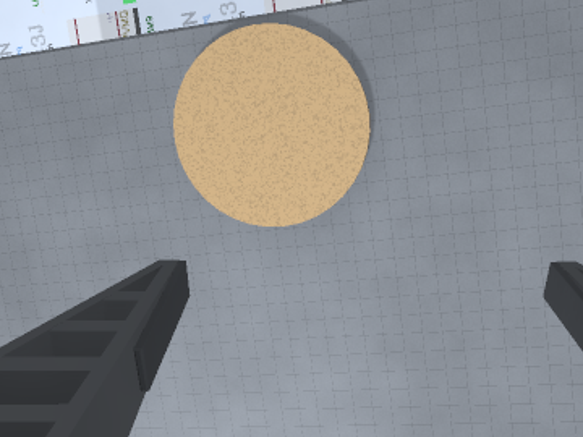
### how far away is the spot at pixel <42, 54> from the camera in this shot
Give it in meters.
Roughly 0.235 m.

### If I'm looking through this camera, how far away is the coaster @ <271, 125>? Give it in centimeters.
Close to 21.2 cm.

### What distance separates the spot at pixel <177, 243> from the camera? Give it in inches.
Somewhere near 9.4 in.

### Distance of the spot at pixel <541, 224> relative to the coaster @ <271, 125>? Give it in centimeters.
I get 12.4 cm.

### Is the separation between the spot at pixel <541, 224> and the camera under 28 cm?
Yes

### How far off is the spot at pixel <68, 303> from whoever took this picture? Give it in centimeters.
Around 25.8 cm.

